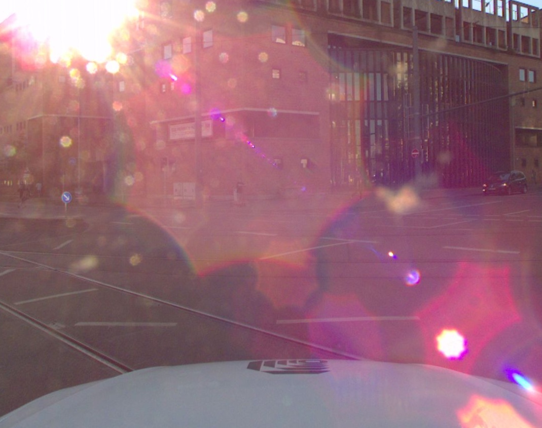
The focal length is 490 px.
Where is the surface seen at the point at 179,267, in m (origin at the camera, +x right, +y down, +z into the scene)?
(-1.59, 0.89, 8.66)

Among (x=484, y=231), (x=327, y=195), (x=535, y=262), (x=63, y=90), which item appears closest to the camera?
(x=535, y=262)

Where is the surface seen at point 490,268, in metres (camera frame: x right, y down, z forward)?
(3.47, 0.83, 7.77)

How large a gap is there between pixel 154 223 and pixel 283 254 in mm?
9040

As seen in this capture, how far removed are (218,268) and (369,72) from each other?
3424cm

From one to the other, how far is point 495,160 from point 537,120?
39.8ft

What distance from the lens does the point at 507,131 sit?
51361 millimetres

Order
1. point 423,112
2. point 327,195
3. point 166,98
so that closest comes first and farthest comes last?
1. point 423,112
2. point 327,195
3. point 166,98

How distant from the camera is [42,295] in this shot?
683 cm

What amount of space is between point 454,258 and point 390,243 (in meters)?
1.92

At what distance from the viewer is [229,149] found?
35.9m

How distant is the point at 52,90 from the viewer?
50864mm

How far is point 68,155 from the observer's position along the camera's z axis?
42.0 metres

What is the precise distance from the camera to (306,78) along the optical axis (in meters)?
37.4

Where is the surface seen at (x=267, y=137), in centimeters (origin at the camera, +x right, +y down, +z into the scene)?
(-22, -563, 3586)

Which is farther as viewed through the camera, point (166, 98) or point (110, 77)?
point (110, 77)

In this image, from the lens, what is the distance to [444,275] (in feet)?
24.0

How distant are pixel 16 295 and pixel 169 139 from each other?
36436mm

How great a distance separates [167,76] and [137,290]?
3627cm

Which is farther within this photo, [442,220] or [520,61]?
[520,61]

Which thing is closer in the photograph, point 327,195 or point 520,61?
point 327,195

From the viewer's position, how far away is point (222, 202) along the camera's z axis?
33.0m

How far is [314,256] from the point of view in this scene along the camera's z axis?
9.40m
